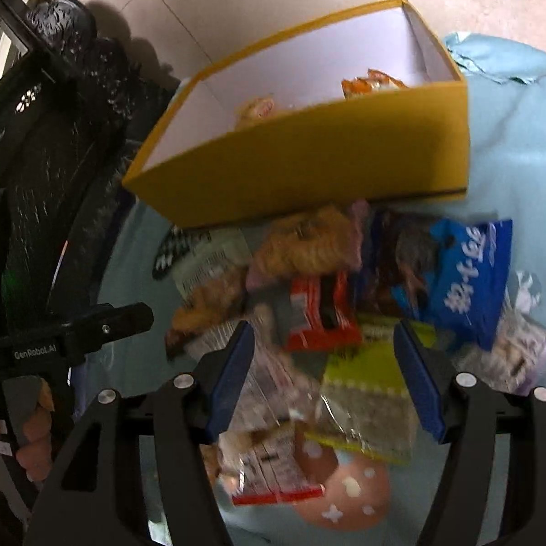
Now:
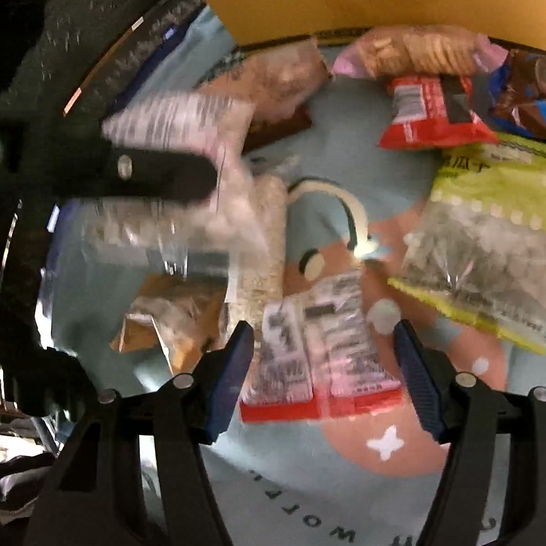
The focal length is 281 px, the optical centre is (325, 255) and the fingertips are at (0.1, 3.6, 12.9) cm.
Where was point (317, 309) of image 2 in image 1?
[268, 456]
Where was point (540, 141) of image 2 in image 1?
[401, 318]
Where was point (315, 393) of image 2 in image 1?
[272, 492]
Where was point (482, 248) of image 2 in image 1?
[356, 411]
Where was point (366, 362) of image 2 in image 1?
[301, 478]
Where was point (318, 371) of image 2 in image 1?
[274, 485]
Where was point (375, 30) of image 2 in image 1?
[271, 232]
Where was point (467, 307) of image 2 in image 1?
[354, 443]
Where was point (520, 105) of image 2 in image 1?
[379, 299]
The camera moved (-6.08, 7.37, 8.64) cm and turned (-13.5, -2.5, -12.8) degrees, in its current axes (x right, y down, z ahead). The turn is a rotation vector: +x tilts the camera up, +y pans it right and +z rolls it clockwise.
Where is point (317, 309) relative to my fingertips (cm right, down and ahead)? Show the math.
Match in image 1: (268, 456)
Lens distortion: too large to triangulate
Estimated depth ≈ 13.7 cm
Right of the camera = (x − centre x) × depth ÷ focal length = (317 − 325) × 13.7 ÷ 281 = -0.4 cm
Down from the camera = (y − centre y) × depth ÷ focal length = (309 − 255) × 13.7 ÷ 281 = 2.6 cm
From the fingertips = (right, down, depth) − fingertips = (-0.4, 2.6, 13.7) − (0.1, 3.6, 12.9) = (-0.5, -1.0, 0.8) cm
If I closed now, would that point be between the fingertips? maybe
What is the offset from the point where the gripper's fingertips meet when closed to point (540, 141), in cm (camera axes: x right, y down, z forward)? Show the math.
Match in image 1: (401, 318)
Lens distortion: too large to triangulate
Estimated depth ≈ 11.0 cm
Right of the camera ≈ 11.7 cm
Down from the camera ≈ -6.2 cm
From the fingertips = (right, down, depth) − fingertips = (11.7, -6.2, 11.0) − (0.1, 3.6, 12.9) = (11.6, -9.8, -1.9) cm
If I closed now, would that point be between the fingertips? no
